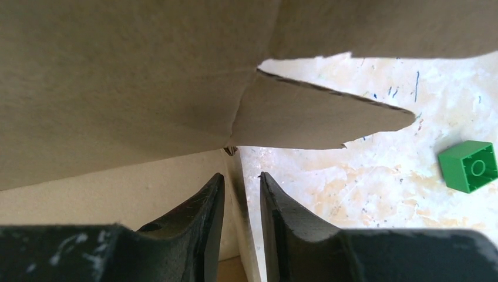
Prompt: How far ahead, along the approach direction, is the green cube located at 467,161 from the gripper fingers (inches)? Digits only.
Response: 1.5

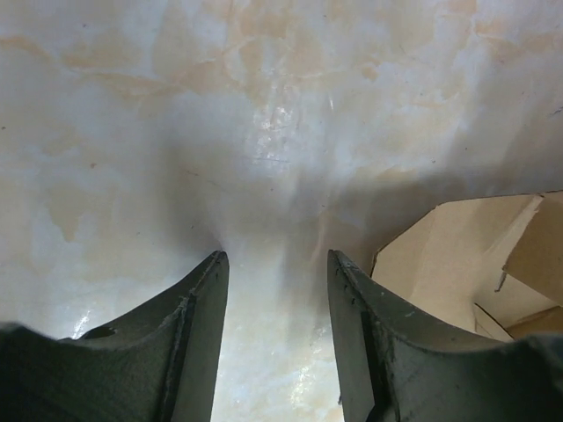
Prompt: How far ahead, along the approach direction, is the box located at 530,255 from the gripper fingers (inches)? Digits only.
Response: 0.5

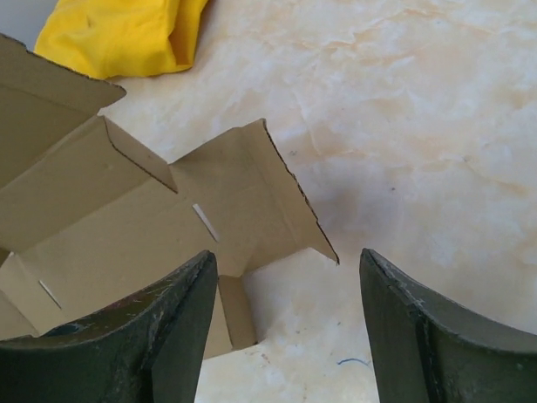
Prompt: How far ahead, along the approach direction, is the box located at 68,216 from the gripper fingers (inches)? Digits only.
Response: 3.3

